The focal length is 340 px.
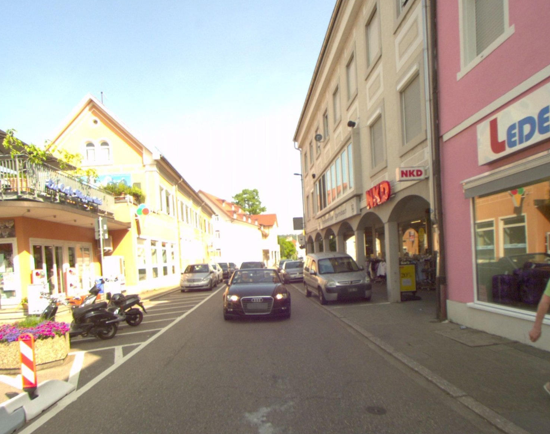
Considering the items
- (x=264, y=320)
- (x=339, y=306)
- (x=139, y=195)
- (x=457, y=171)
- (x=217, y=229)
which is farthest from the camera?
(x=217, y=229)

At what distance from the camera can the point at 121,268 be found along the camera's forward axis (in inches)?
656

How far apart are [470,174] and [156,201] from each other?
19014 millimetres

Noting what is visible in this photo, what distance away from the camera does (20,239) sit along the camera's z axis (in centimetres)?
1083

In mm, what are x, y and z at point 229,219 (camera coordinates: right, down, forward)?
(-7938, 713, 59255)

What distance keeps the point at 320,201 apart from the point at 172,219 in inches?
456

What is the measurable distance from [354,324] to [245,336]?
9.32 feet

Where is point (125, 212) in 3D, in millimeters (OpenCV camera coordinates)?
(-7540, -191, 17025)

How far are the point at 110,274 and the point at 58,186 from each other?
17.4 ft

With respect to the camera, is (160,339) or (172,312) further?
(172,312)

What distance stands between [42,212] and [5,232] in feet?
5.87

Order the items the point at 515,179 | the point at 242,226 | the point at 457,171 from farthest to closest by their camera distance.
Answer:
1. the point at 242,226
2. the point at 457,171
3. the point at 515,179

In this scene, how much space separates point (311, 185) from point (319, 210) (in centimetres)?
439

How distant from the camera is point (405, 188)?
9.29 m

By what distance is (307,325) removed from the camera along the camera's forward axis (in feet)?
28.0

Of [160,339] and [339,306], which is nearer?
[160,339]

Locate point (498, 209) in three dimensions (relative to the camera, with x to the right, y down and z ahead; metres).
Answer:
(4.10, -0.09, 6.59)

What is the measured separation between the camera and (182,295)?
17.6m

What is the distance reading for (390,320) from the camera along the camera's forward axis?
28.0ft

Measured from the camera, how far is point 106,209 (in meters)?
16.1

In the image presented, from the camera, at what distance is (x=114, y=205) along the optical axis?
17037 millimetres

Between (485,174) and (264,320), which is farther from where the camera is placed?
(264,320)

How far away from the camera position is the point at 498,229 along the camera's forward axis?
6.58 m
